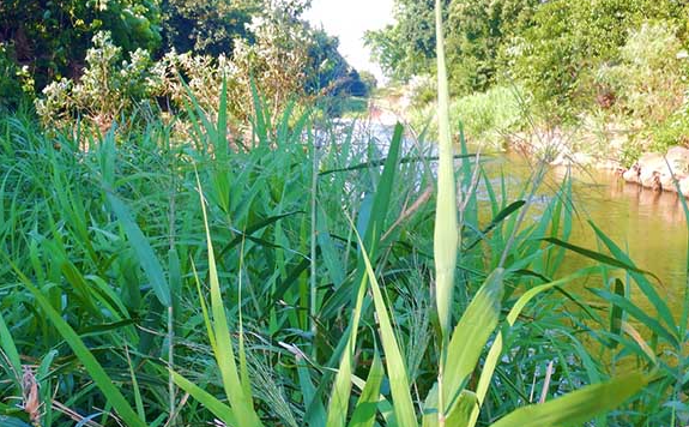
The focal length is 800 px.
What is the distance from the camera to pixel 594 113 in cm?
130

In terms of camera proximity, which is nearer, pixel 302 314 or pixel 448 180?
pixel 448 180

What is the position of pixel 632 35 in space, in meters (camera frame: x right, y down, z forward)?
(3.68, -2.28, 10.23)

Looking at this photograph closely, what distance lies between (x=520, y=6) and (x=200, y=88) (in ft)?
77.7

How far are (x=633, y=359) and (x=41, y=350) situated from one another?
8.27ft

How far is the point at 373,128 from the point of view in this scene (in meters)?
2.62

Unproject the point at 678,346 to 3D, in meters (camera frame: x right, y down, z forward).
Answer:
(0.43, 0.17, 1.03)

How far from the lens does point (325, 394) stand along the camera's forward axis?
90 cm

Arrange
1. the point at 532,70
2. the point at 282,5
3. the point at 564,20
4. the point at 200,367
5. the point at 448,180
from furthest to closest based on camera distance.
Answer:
1. the point at 564,20
2. the point at 282,5
3. the point at 532,70
4. the point at 200,367
5. the point at 448,180

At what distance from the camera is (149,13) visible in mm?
8971

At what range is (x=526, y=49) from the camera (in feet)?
35.8

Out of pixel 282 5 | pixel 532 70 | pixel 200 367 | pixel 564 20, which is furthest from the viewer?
pixel 564 20

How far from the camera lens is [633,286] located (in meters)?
4.93

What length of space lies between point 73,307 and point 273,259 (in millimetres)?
370

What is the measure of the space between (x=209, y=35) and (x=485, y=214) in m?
14.3

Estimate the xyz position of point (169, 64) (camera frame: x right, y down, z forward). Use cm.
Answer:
(-155, -133, 714)

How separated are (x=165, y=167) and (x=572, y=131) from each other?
757mm

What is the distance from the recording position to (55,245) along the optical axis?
1282 millimetres

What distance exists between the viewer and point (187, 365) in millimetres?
1193

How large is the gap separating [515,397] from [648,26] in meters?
13.2

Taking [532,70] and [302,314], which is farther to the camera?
[532,70]

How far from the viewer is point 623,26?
1158 cm

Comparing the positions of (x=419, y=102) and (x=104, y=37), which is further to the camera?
(x=104, y=37)
